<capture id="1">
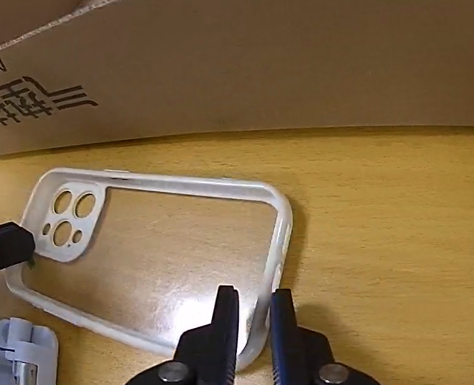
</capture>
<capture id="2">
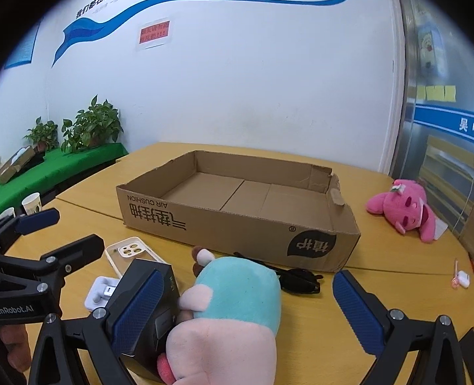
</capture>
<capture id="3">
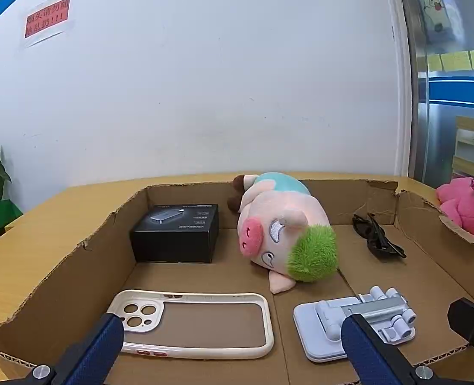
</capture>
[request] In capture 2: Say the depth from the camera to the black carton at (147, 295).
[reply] 8.6 centimeters
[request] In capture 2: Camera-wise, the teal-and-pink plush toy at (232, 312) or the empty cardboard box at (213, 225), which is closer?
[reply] the teal-and-pink plush toy
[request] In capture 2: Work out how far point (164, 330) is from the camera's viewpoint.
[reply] 14.8 centimeters
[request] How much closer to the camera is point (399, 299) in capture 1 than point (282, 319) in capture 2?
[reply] 10.1 centimeters
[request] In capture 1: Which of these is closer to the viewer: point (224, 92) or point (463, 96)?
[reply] point (463, 96)
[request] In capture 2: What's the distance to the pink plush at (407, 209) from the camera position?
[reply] 37.2 centimeters
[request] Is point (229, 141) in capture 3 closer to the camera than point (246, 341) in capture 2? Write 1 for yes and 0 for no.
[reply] 0
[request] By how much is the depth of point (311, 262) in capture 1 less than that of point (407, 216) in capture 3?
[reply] 24.6 centimeters
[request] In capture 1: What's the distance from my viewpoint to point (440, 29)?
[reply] 9.7 centimeters
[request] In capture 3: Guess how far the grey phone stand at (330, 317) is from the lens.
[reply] 18.5 centimeters
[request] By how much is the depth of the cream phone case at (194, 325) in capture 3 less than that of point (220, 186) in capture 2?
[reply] 37.0 centimeters
